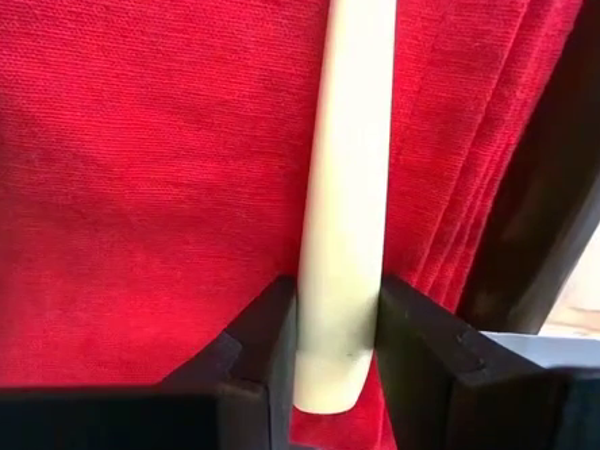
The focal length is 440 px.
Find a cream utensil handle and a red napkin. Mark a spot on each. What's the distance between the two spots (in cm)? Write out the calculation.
Cream utensil handle: at (345, 207), depth ≈ 8.8 cm
Red napkin: at (129, 80), depth ≈ 8.6 cm
Offset across the image ≈ 5.0 cm
Depth offset = 8.8 - 8.6 = 0.2 cm
Straight-line distance = √(offset across the image² + depth offset²) = √(5.0² + 0.2²) = 5.0 cm
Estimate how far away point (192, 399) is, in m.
0.034
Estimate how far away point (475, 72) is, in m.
0.087
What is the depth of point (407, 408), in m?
0.077
